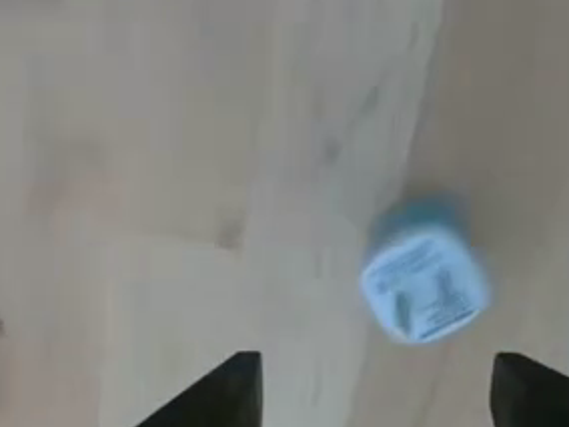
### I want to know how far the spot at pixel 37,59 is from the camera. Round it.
about 20 cm

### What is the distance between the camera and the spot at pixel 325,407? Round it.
about 23 cm

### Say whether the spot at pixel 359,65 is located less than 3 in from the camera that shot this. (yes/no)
no

